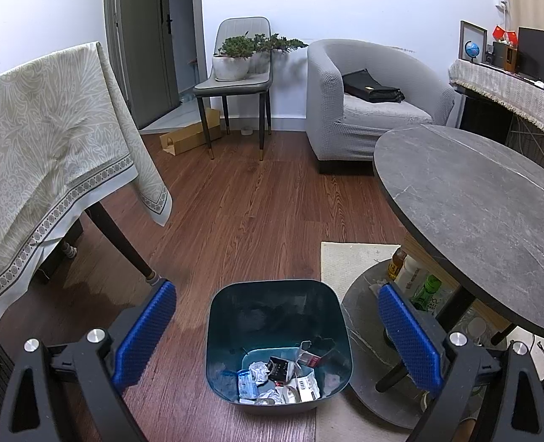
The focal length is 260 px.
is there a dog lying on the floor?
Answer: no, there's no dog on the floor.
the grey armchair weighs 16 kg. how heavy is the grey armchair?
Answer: the grey armchair weighs 16 kg.
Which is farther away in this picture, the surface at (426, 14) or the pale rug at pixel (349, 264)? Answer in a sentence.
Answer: Comparing the surface at (426, 14) with the pale rug at pixel (349, 264), the object at greater depth is the surface at (426, 14).
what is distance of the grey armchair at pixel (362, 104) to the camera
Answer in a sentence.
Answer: The distance between the lens and the grey armchair at pixel (362, 104) is 105.2cm.
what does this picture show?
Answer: a gripper's view of an indoor room with a bin on the wood floor, a couple of tables and some seats near the back wall.
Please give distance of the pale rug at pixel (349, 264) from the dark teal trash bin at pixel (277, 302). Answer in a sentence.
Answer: The distance separating the pale rug at pixel (349, 264) and the dark teal trash bin at pixel (277, 302) is roughly 41.4cm.
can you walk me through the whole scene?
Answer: it's a room with a reddish-brown wood floor, and an open bin with some small litter in it sits between two blue-padded gripper fingers. a table draped with a patterned cloth is on the left and a dark grey round-edged table is on the right. at the back there's a grey armchair with something black on its seat, and a chair holding a potted plant.
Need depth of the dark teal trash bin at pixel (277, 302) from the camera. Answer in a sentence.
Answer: The depth of the dark teal trash bin at pixel (277, 302) is 49.8cm.
